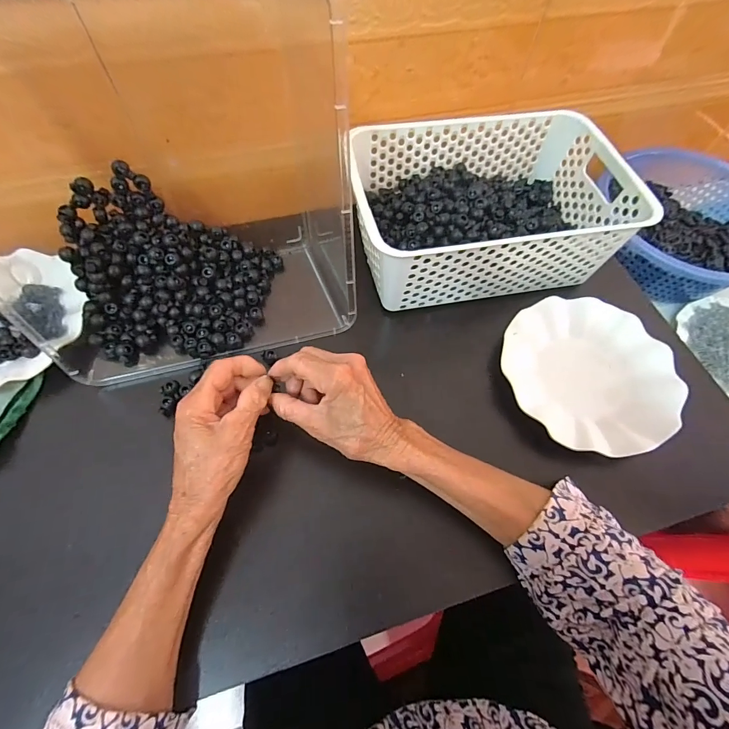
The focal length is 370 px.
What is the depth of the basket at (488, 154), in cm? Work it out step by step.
Edge pixels: (364, 247), (661, 204)
Physical span ~ 36.0 cm
Apparent span = sqrt((661 - 364)**2 + (247 - 204)**2) = 300 px
Distance from the camera = focal length * physical span / apparent span = 370 * 36.0 / 300 = 44.4 cm
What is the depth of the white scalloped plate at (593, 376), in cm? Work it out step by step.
Edge pixels: (505, 379), (683, 380)
Physical span ~ 19.2 cm
Apparent span = sqrt((683 - 505)**2 + (380 - 379)**2) = 178 px
Distance from the camera = focal length * physical span / apparent span = 370 * 19.2 / 178 = 39.9 cm
